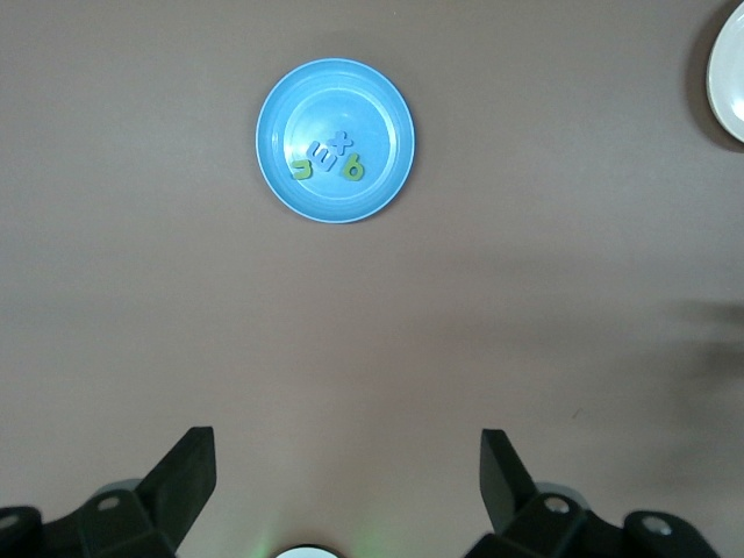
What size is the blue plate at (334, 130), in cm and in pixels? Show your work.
Physical size ≈ 20.0 cm
Edge pixels: (335, 58), (335, 222)
Size in the image = 222 − 58 = 164 px
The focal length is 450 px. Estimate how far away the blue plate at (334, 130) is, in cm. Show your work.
Depth = focal length × physical size / size in the image = 450 × 20.0 / 164 = 54.9 cm
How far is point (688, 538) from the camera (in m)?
0.093
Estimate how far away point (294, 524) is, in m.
0.696
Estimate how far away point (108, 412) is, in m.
0.661
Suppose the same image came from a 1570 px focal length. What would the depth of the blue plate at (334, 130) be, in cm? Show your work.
Depth = focal length × physical size / size in the image = 1570 × 20.0 / 164 = 191.5 cm
